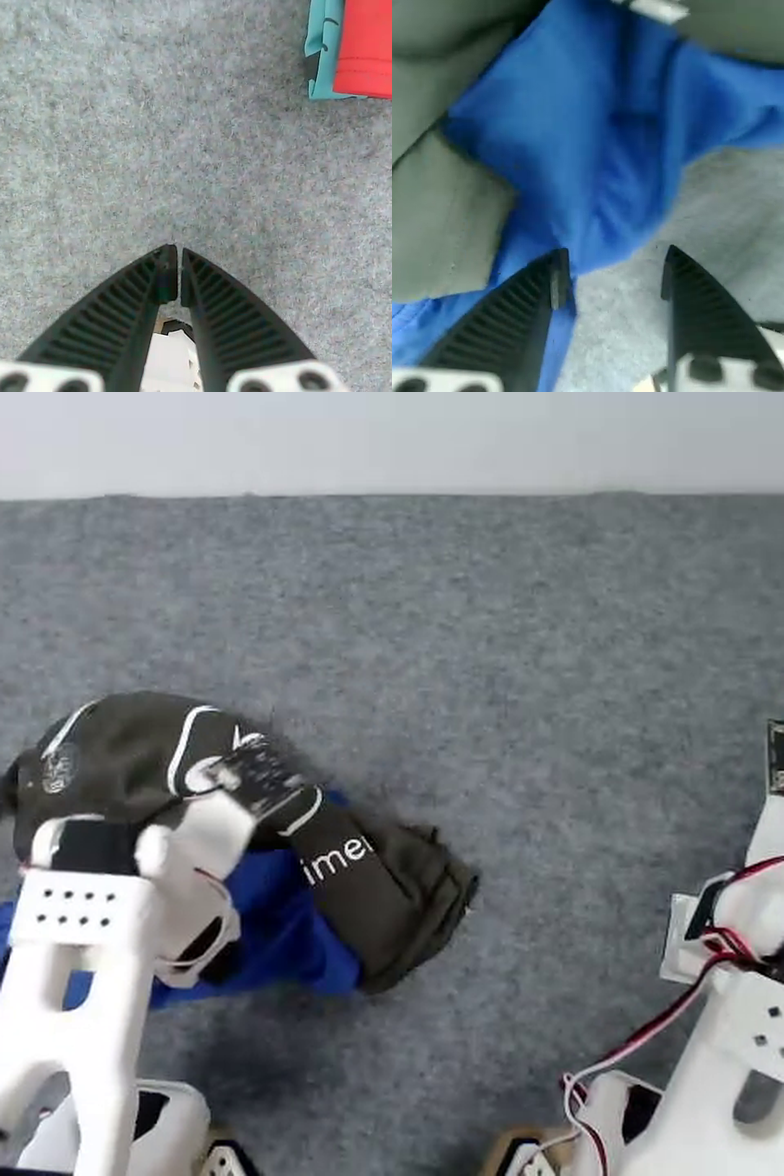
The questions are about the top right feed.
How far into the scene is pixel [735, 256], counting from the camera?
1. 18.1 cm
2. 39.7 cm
1
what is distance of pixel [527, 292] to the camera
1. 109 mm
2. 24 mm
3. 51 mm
1
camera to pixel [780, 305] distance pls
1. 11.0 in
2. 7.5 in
2
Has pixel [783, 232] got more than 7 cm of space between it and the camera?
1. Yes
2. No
1
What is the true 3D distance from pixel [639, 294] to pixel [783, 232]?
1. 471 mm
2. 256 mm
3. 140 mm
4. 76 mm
4
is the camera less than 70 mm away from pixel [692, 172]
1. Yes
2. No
2
